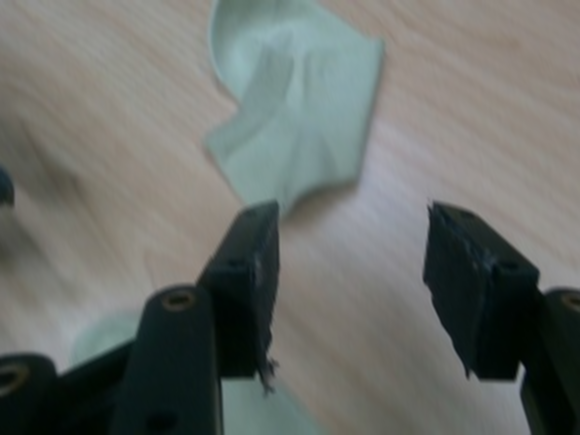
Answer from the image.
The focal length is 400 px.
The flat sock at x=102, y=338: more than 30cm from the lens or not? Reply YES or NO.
NO

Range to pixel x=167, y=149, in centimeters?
About 20.6cm from the camera.

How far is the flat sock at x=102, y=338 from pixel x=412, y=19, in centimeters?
Roughly 23.7cm.

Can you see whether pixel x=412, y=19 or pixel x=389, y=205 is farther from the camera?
Pixel x=412, y=19, it's more distant.

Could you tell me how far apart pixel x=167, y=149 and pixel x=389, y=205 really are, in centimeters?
It's about 11.5cm.

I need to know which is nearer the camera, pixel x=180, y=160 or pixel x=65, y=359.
That's pixel x=65, y=359.

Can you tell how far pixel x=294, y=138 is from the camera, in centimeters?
The depth is 19.6cm.

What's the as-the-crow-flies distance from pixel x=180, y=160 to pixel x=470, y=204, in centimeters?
Roughly 14.5cm.

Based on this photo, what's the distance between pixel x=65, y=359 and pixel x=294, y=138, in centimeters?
It's about 14.0cm.

